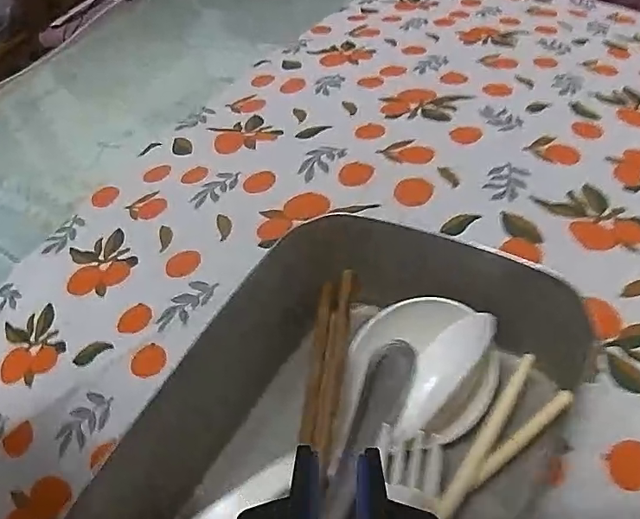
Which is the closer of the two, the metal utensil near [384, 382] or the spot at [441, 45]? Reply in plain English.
Of the metal utensil near [384, 382] and the spot at [441, 45], the shallower in depth is the metal utensil near [384, 382].
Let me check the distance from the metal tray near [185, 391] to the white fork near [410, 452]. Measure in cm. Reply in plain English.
The distance of the metal tray near [185, 391] from the white fork near [410, 452] is about 8.1 cm.
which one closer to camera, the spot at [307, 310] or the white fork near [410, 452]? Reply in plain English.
Looking at the spot at [307, 310] and the white fork near [410, 452], the camera sits closer to the white fork near [410, 452].
